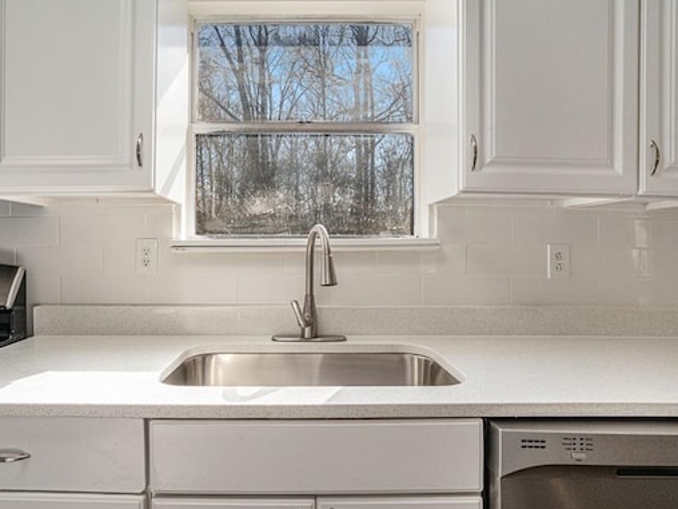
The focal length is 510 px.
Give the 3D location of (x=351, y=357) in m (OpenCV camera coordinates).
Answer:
(0.04, 0.32, 1.59)

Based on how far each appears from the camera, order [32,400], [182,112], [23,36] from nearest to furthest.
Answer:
1. [32,400]
2. [23,36]
3. [182,112]

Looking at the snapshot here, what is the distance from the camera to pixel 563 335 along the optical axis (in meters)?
1.74

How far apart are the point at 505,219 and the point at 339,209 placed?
1.83ft

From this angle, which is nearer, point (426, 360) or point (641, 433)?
point (641, 433)

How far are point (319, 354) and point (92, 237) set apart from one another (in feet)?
2.77

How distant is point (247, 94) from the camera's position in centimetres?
181

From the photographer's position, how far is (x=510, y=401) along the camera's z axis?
103 centimetres

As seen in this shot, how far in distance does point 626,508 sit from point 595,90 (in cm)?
102

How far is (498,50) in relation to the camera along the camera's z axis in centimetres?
139

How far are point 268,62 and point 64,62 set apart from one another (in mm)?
718

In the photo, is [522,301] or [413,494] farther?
[522,301]

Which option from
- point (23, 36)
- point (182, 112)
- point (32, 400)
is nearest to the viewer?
point (32, 400)

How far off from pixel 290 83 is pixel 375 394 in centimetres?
120

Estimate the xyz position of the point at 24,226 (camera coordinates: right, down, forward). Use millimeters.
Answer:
(-1041, -93, 1635)

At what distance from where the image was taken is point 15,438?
955mm

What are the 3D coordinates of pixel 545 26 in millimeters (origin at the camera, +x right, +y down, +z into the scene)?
(541, -602, 1409)

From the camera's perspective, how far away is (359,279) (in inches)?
68.1

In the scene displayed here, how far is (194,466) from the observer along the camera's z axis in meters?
0.98

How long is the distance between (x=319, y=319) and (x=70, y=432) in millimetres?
873

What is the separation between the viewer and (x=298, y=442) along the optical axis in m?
1.00

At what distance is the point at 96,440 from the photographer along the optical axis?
3.17 feet

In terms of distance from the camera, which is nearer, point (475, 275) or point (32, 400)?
point (32, 400)
